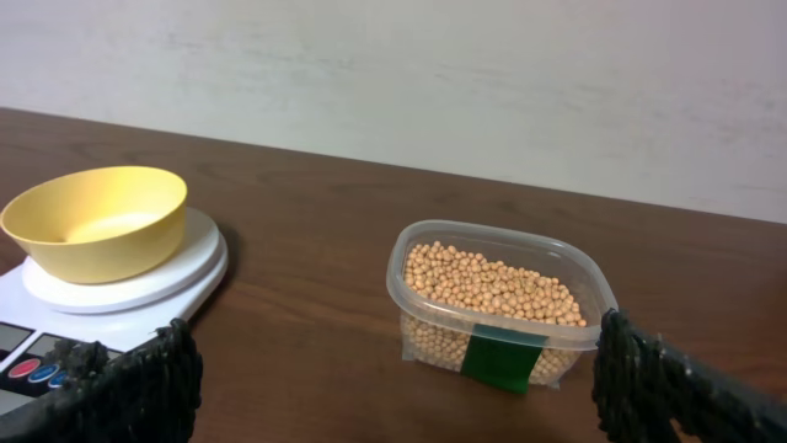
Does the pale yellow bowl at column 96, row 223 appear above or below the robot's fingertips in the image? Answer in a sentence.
In the image, the pale yellow bowl at column 96, row 223 is above the robot's fingertips.
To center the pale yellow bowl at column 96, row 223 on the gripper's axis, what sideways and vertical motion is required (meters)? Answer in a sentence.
Aligning the claw with the pale yellow bowl at column 96, row 223 in gripper coordinates takes 0.252 meters to the left and 0.072 meters down.
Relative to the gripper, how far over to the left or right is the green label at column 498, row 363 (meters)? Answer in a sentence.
Measured sideways from the fingers, the position of the green label at column 498, row 363 is 0.074 meters to the right.
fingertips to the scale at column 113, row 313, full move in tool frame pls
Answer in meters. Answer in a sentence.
In the end effector's own frame, reaching the scale at column 113, row 313 takes a move of 0.199 meters to the left, 0.108 meters down and 0.157 meters forward.
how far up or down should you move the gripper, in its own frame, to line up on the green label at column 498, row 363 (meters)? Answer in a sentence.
The up/down offset of the green label at column 498, row 363 from the tool axis, in the gripper's own frame, is 0.131 meters down.
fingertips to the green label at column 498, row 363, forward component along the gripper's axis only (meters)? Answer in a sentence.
Moving straight along its axis, the tool tip reaches the level of the green label at column 498, row 363 after 0.135 meters.
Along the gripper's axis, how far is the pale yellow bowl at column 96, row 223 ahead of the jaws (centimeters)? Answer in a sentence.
The fingertips would come level with the pale yellow bowl at column 96, row 223 after a forward move of 23.2 centimeters.
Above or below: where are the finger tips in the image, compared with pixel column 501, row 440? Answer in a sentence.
In the image, the finger tips are above pixel column 501, row 440.
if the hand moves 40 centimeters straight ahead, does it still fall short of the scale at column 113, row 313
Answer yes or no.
No.
